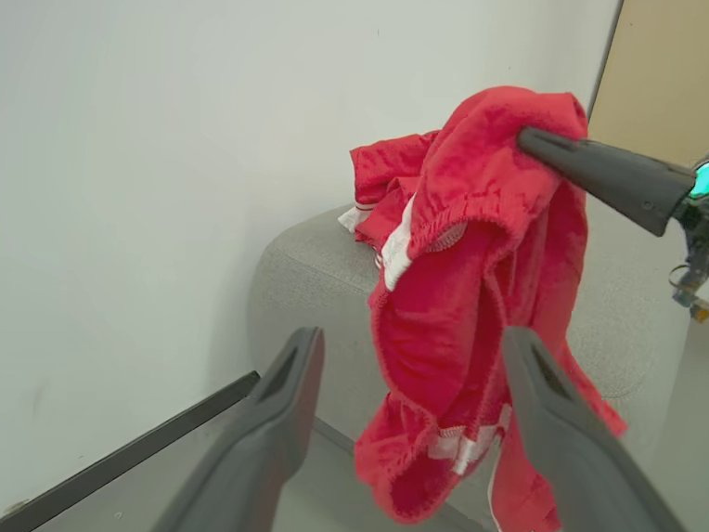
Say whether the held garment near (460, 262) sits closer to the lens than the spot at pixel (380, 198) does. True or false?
true
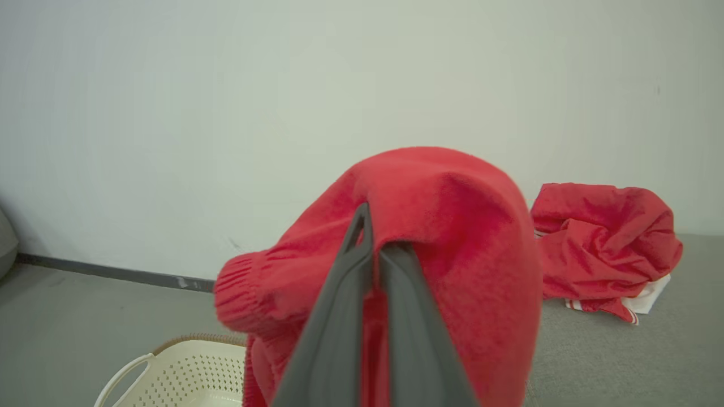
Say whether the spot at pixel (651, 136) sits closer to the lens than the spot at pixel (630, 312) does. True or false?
false
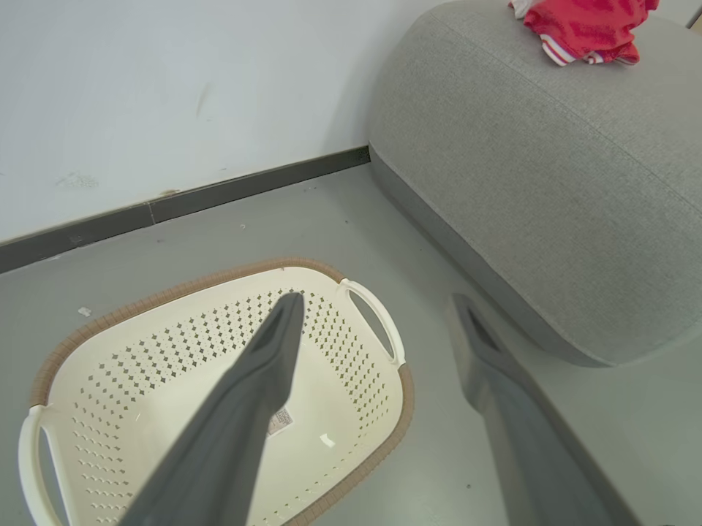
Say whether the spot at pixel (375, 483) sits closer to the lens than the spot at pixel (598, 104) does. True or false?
false
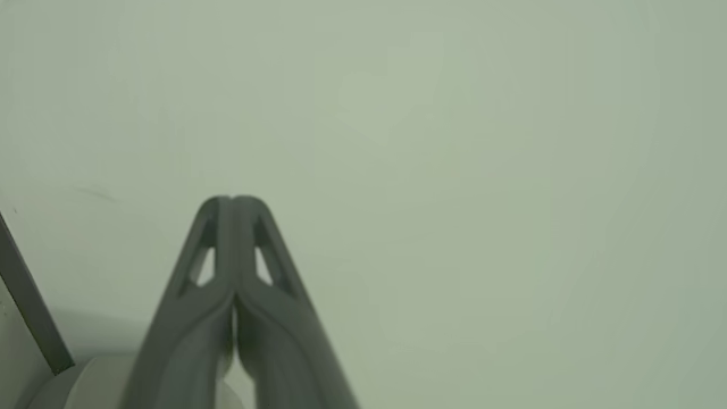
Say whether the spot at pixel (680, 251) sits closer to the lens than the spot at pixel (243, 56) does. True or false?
false
